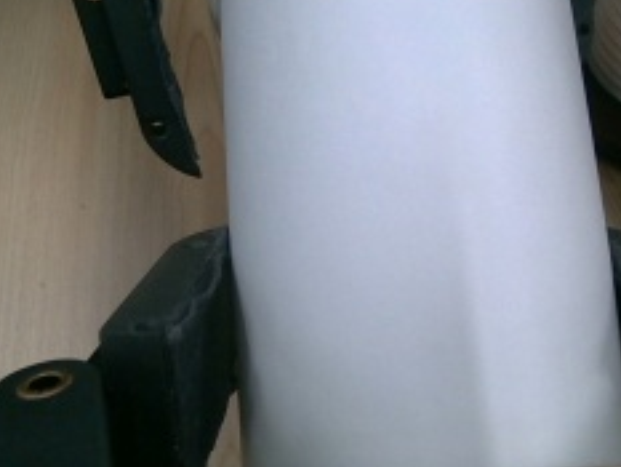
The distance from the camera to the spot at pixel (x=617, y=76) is 20 centimeters.
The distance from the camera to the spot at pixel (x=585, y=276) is 8 centimeters.
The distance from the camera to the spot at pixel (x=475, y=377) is 7 centimeters.
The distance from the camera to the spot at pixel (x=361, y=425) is 7 centimeters.
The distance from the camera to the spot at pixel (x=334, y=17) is 8 centimeters.
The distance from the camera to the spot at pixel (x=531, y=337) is 7 centimeters.
